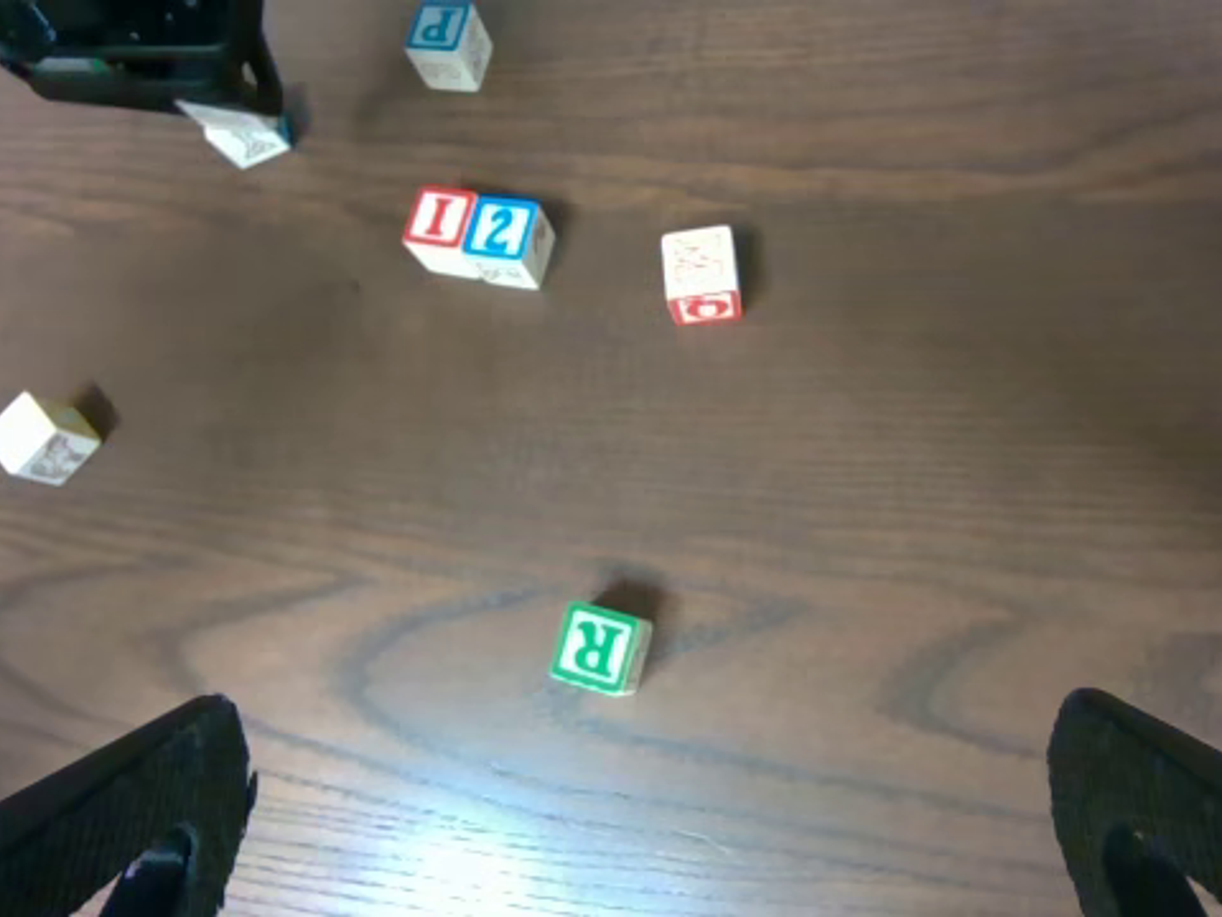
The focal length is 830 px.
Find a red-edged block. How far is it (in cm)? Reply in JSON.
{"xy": [444, 207], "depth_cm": 37.6}
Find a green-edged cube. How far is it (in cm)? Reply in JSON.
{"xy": [602, 650], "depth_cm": 31.3}
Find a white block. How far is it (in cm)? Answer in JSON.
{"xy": [42, 441], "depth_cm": 38.9}
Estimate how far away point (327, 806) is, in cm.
35.0
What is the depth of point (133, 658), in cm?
38.5
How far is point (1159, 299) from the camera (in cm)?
33.5
